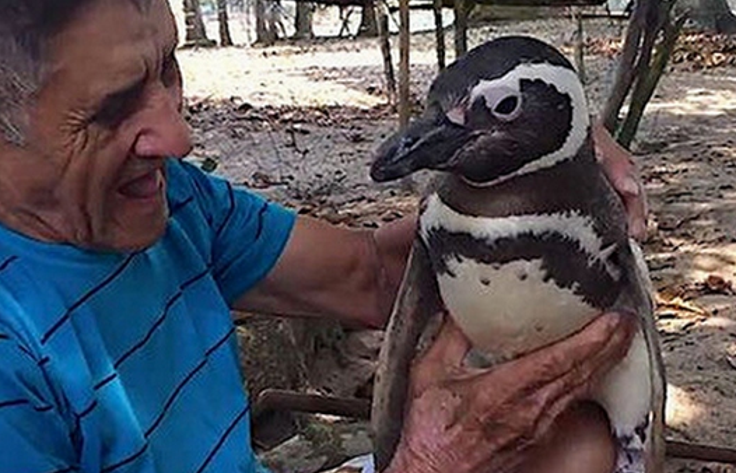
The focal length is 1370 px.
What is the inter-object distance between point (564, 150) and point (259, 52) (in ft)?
46.1

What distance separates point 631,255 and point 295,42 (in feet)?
51.5

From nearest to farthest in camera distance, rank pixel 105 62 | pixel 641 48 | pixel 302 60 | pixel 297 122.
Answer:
pixel 105 62
pixel 641 48
pixel 297 122
pixel 302 60

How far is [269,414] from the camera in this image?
10.1 feet

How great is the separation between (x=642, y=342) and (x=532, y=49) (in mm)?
433

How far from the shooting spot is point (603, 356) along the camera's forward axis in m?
1.62

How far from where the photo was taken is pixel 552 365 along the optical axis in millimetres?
1563

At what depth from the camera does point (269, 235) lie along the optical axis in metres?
1.85

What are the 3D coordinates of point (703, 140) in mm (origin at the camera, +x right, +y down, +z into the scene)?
(1966, -563, 8119)

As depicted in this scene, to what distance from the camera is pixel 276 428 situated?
3308mm

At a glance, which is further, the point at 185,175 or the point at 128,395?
the point at 185,175

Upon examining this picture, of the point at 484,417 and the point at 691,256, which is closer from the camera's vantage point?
the point at 484,417

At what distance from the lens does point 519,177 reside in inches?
59.8

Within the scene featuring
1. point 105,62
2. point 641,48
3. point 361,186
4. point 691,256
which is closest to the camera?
point 105,62

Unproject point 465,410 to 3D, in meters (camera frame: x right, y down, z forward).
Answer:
(0.11, 0.20, 1.56)

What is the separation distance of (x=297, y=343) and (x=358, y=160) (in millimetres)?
4075

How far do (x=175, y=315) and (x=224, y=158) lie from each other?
21.2 ft

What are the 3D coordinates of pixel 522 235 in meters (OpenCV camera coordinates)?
(0.17, 0.00, 1.55)

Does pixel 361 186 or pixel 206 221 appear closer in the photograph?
pixel 206 221

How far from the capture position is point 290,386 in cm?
367

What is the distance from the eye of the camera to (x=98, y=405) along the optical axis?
4.41 ft

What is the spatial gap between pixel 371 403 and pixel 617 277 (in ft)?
2.05

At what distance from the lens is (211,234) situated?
1.77 m
